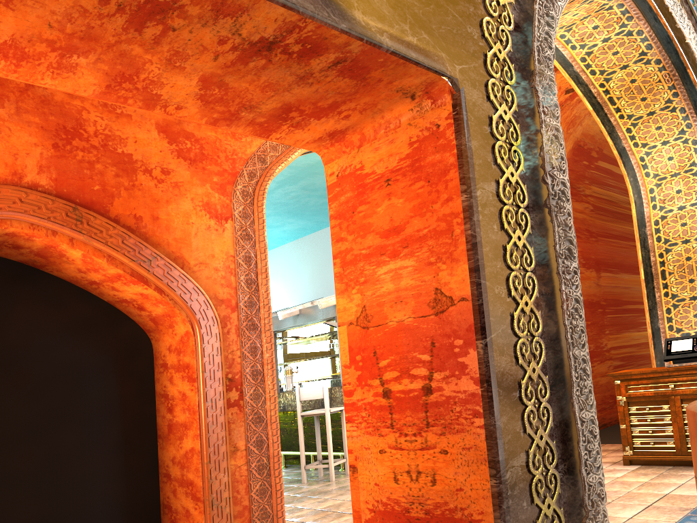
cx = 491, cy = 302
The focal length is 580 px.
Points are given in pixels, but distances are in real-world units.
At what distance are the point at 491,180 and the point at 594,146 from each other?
788 centimetres

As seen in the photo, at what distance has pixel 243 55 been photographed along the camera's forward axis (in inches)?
94.6

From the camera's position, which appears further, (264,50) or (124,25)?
(264,50)

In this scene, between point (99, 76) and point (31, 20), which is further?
point (99, 76)

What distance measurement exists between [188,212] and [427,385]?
10.6ft

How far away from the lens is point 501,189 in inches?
117

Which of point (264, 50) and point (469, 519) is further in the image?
point (469, 519)

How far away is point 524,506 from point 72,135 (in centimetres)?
431

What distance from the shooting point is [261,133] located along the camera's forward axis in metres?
3.16

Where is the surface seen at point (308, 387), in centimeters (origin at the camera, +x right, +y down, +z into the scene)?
(-245, 115, 796)

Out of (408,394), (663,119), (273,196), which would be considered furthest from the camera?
(273,196)

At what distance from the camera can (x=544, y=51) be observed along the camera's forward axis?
10.9ft

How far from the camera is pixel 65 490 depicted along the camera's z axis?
466 cm

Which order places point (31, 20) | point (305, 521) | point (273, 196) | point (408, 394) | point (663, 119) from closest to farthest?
point (31, 20), point (408, 394), point (305, 521), point (663, 119), point (273, 196)

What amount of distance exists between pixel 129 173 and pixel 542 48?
11.3ft

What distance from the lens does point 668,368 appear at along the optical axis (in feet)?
20.4

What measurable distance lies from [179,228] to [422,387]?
3134mm

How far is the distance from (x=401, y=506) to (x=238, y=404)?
262cm

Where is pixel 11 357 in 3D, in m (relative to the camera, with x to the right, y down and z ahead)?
(-3.72, 0.42, 4.53)

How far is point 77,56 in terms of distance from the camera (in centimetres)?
227

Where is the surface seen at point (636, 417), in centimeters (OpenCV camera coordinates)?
(167, 128, 647)

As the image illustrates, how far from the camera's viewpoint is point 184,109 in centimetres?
279

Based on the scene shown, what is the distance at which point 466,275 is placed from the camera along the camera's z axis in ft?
9.14
